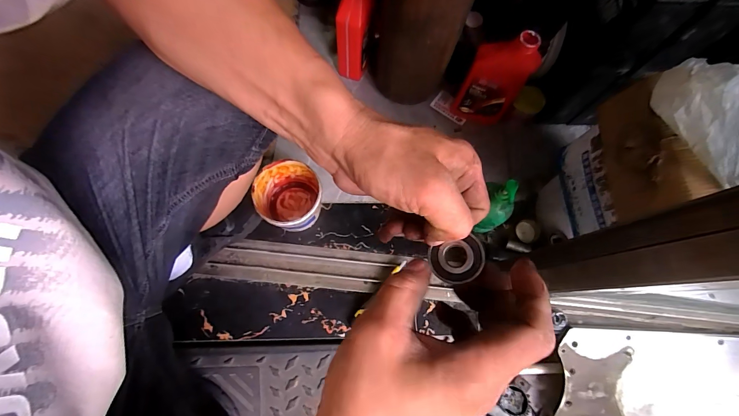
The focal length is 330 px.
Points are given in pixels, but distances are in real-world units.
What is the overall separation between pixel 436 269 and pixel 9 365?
0.286 m

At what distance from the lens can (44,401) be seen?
0.227 meters

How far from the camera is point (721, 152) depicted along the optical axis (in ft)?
1.021

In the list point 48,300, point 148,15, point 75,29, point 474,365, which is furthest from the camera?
point 75,29

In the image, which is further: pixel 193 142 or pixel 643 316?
pixel 643 316

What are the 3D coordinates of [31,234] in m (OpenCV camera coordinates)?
(-0.238, 0.018, 0.233)

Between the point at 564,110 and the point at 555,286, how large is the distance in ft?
1.673

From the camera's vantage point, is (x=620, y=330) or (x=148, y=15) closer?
(x=148, y=15)

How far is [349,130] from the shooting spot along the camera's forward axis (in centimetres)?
21.2

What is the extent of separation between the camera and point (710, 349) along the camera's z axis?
63.9 centimetres

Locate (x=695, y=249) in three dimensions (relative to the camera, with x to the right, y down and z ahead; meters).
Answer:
(0.230, 0.029, 0.233)

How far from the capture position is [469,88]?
67.4 cm

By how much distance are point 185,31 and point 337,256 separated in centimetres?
48.8

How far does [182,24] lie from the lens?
0.218 metres

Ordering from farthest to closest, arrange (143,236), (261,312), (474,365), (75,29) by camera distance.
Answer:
1. (75,29)
2. (261,312)
3. (143,236)
4. (474,365)

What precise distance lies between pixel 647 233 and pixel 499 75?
432mm

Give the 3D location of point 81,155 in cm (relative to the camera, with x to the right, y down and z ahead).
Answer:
(-27.0, -4.9, 30.9)

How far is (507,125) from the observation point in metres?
0.748

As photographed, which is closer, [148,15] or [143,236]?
[148,15]

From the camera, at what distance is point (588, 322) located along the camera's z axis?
2.120 feet

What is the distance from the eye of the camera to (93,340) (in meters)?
0.283

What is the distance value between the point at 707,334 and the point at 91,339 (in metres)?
0.969

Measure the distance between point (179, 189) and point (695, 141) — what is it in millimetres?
513
